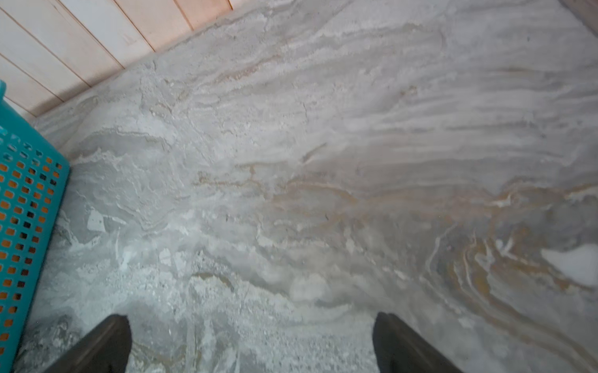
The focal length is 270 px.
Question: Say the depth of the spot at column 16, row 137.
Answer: 236 millimeters

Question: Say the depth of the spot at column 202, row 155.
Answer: 250 millimeters

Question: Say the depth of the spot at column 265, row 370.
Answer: 166 millimeters

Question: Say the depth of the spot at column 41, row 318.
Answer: 231 millimeters

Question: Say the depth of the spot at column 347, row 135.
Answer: 214 millimeters

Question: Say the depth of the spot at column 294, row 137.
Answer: 227 millimeters

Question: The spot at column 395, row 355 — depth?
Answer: 91 millimeters

